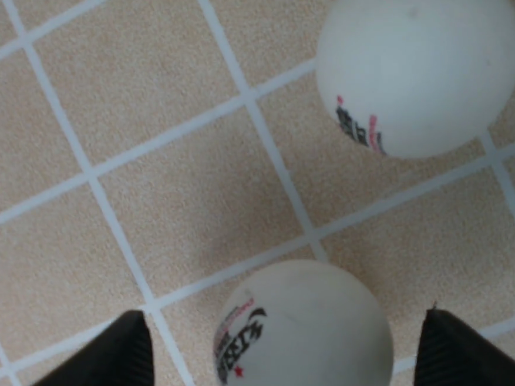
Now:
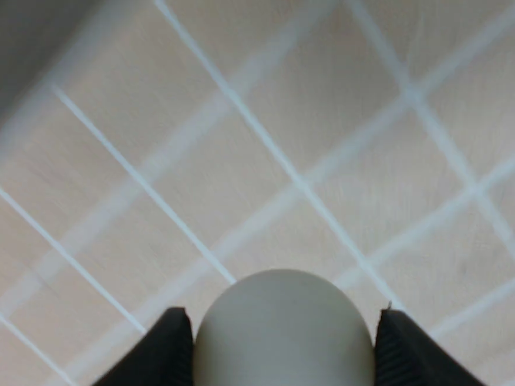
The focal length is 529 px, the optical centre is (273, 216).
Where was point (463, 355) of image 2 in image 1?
out of view
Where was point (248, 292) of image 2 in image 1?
moved
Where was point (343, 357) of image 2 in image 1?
moved
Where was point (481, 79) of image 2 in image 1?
out of view
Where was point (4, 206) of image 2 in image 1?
out of view
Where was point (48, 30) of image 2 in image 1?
out of view
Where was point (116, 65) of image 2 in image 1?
out of view
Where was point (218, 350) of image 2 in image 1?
moved
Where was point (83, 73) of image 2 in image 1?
out of view
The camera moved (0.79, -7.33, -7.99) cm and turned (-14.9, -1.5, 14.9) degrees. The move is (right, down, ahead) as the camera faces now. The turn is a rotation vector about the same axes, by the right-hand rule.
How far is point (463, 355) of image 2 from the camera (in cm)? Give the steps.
Match in image 1: out of view, so can't triangulate
Depth ≈ 21.4 cm
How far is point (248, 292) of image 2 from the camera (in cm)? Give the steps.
Match in image 1: it moved, so can't triangulate
Depth ≈ 10.7 cm
